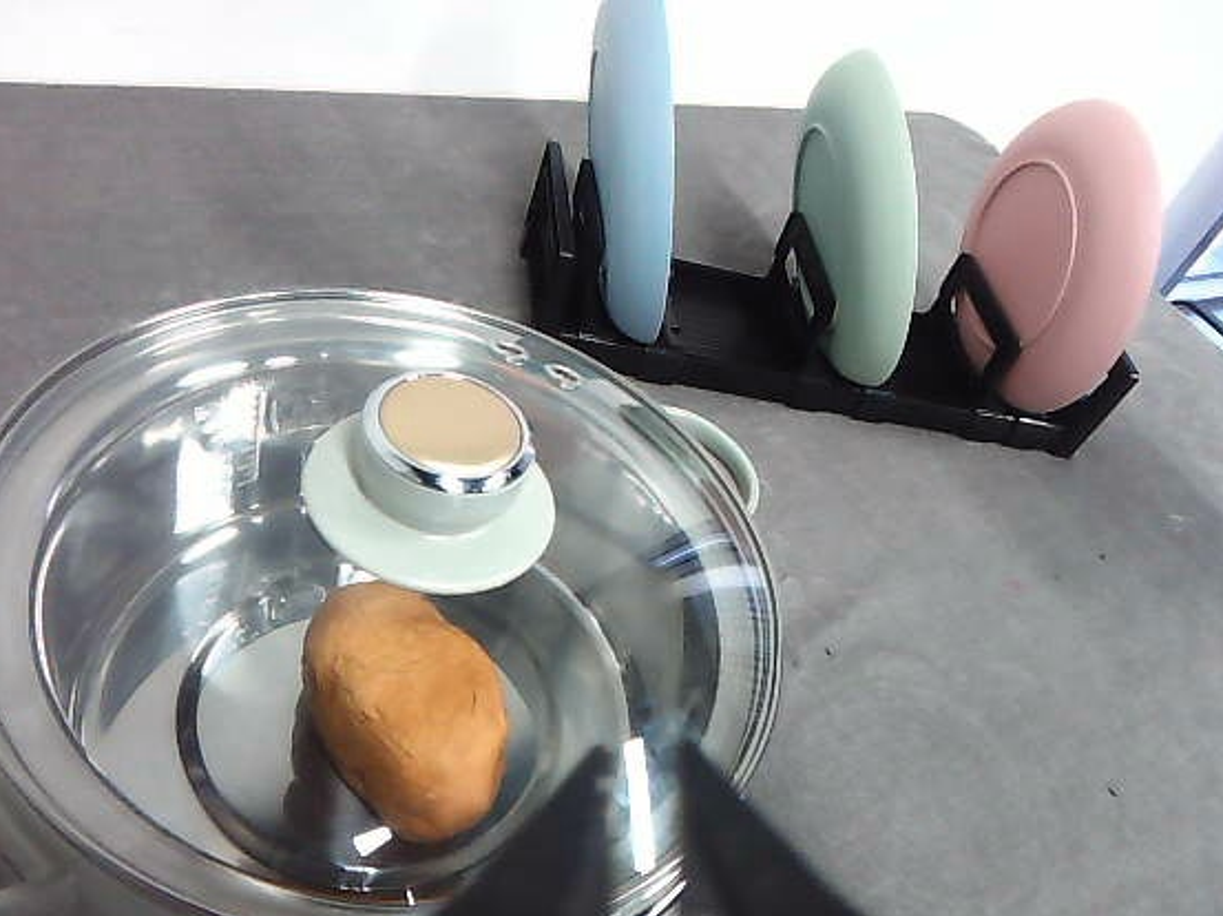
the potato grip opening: 2.4 inches
